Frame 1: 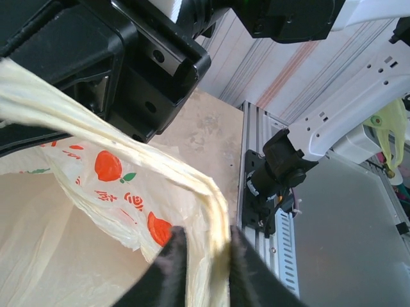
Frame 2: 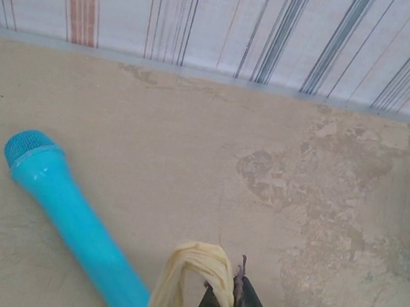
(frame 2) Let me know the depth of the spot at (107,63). The distance from the camera to the spot at (107,63) is 0.482 m.
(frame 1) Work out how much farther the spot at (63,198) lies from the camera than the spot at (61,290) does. The extra depth of the spot at (63,198) over the spot at (61,290) is 0.063 m.
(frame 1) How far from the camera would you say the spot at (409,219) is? The z-distance from the camera to the spot at (409,219) is 0.761 m.
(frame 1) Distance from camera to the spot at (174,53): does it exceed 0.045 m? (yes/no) Yes
